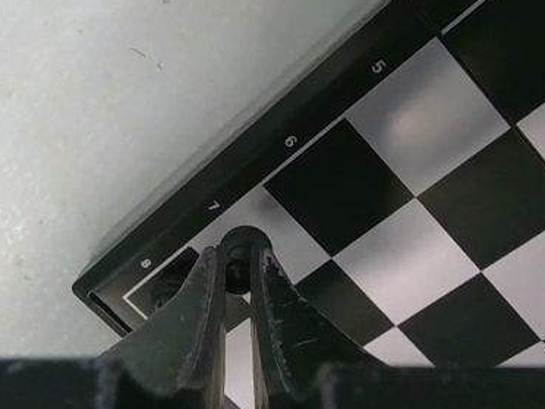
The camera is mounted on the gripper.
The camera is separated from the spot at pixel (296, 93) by 16.1 centimetres.
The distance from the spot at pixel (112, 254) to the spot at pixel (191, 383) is 13.1 centimetres.
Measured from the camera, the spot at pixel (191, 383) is 6.5 centimetres away.
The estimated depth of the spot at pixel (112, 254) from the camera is 18.9 centimetres.
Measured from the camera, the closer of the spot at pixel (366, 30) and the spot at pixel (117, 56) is the spot at pixel (366, 30).
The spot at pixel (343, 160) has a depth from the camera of 16.6 centimetres.
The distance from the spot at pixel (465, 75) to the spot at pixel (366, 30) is 2.9 centimetres.
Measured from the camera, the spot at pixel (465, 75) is 15.3 centimetres away.
